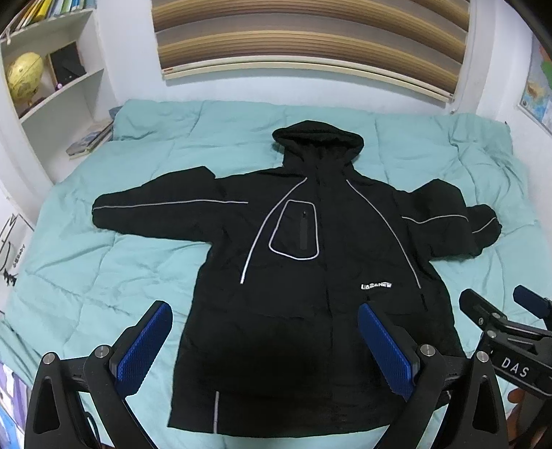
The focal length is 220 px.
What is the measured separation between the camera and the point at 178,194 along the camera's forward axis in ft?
1.699

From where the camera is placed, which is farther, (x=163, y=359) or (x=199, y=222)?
(x=199, y=222)

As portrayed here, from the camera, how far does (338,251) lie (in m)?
0.464

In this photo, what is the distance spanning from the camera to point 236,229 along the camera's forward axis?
1.559 ft

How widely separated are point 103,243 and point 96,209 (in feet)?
0.405

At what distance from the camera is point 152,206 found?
1.655 feet

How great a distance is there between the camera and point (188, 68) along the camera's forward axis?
2.392 ft

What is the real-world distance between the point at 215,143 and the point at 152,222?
0.374m

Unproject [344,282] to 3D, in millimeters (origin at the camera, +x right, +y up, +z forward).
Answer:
(136, -113, 416)

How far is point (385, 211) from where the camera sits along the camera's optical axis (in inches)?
21.00

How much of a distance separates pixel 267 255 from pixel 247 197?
6.64 inches

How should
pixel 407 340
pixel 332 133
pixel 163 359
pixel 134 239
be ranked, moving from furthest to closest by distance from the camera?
pixel 332 133 > pixel 134 239 > pixel 163 359 > pixel 407 340

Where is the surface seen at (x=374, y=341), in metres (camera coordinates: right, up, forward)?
(0.047, -0.054, 0.086)

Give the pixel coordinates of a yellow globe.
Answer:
[25, 80]

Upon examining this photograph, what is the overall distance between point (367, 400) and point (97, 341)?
556mm

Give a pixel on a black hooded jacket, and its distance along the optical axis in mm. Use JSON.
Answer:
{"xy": [308, 280], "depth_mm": 417}

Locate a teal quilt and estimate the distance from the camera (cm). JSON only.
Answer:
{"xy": [108, 265], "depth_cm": 44.5}

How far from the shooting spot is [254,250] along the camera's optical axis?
44.7 centimetres

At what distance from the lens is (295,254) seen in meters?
0.453

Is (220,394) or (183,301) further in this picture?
(183,301)
